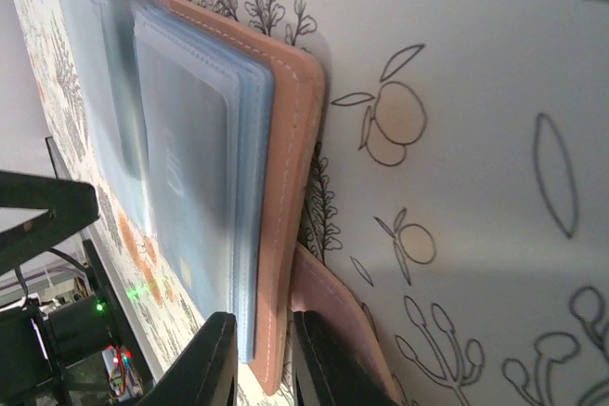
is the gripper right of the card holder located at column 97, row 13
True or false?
true

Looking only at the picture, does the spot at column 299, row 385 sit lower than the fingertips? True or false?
True.

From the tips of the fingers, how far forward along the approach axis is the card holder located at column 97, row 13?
Measured along the approach axis, the fingertips are short of the card holder located at column 97, row 13 by 6.9 cm.

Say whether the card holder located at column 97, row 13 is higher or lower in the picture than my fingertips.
In the picture, the card holder located at column 97, row 13 appears higher than the fingertips.

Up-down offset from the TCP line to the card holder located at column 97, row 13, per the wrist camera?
In the wrist camera image, the vertical offset of the card holder located at column 97, row 13 from the gripper's pointing line is 6.8 cm up.

